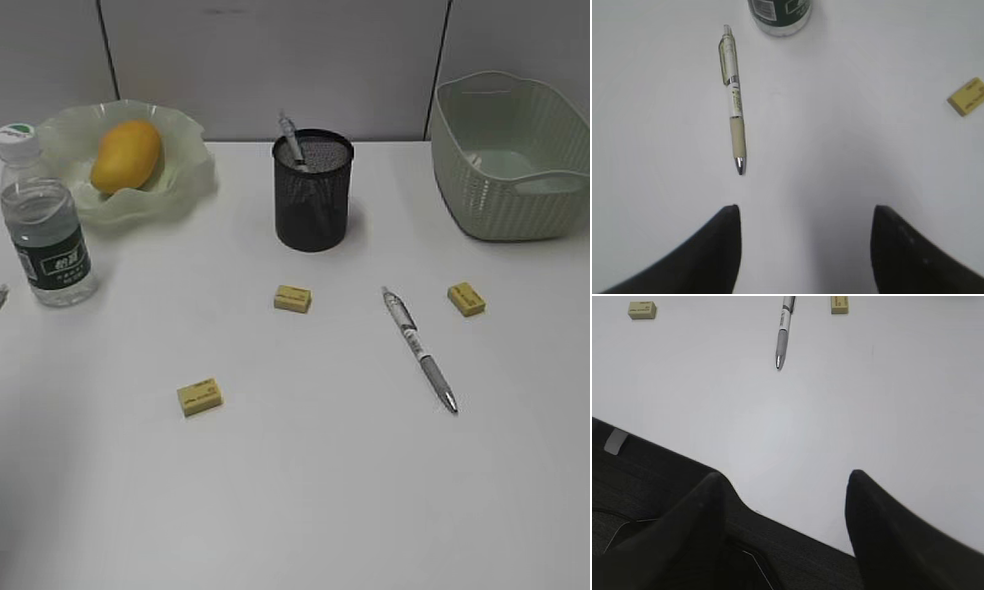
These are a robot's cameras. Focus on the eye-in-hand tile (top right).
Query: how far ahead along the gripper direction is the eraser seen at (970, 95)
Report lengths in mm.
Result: 191 mm
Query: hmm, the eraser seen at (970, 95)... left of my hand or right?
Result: right
